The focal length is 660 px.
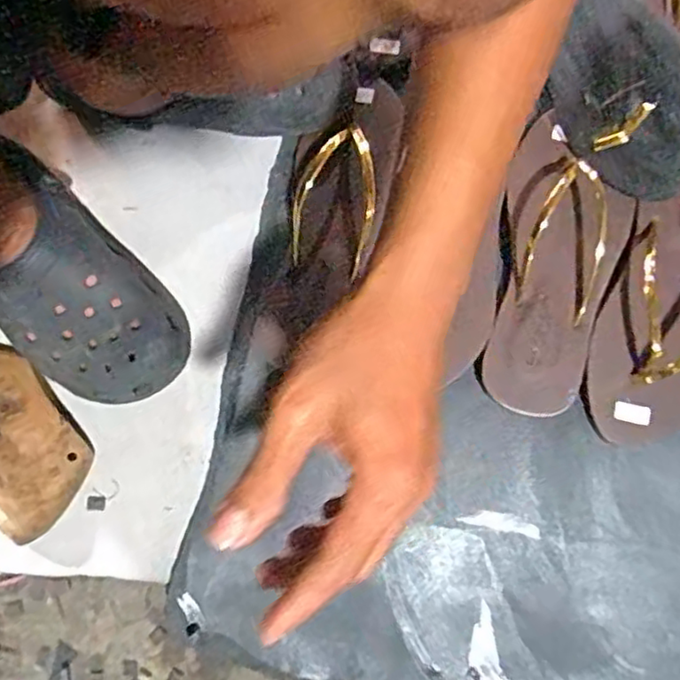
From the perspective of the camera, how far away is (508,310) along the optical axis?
0.485m

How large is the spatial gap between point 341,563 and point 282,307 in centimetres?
26.7

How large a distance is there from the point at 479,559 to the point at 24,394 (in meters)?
0.346

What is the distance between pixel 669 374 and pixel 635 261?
8.1 cm

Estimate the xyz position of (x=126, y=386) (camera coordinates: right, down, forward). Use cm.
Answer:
(-15.2, 3.3, 47.7)

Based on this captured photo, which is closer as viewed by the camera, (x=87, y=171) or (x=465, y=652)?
(x=465, y=652)

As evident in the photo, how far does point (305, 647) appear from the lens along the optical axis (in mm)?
479

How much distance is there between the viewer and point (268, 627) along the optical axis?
27.4cm

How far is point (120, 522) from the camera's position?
19.64 inches

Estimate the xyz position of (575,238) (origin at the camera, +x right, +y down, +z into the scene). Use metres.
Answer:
(0.170, -0.074, 0.474)

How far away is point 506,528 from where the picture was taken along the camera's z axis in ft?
1.553

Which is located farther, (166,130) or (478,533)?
(166,130)

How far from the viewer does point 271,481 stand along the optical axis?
0.884 feet

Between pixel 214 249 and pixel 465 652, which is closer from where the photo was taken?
pixel 465 652

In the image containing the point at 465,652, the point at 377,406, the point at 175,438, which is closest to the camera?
the point at 377,406

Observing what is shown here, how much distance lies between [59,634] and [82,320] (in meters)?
0.226

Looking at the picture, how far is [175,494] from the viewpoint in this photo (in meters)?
0.503

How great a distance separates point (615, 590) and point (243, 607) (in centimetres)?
25.8

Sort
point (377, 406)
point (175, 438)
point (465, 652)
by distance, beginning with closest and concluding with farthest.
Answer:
point (377, 406), point (465, 652), point (175, 438)

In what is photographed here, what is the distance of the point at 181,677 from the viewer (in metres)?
0.481

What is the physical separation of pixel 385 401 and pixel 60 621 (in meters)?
0.358

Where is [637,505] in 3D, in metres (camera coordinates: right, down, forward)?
(0.209, 0.115, 0.470)

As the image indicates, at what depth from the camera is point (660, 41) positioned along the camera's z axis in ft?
1.355
